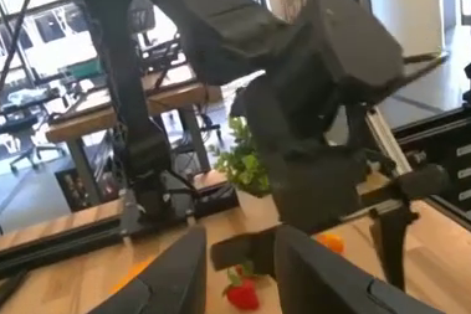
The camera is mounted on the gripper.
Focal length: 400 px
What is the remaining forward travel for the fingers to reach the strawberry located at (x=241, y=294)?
~26.2 centimeters

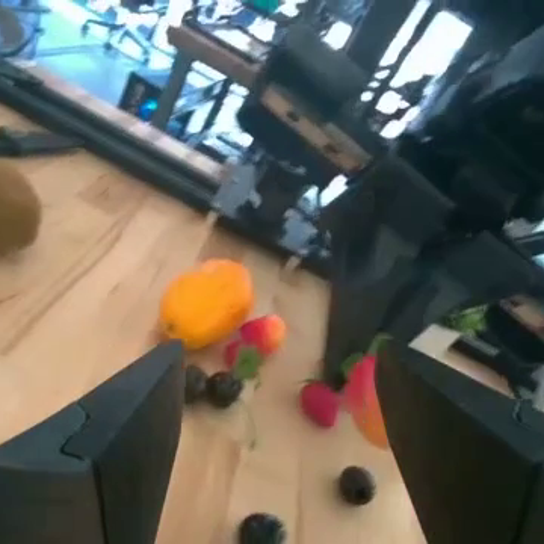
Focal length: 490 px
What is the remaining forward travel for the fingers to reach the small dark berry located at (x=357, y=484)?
~15.6 centimeters

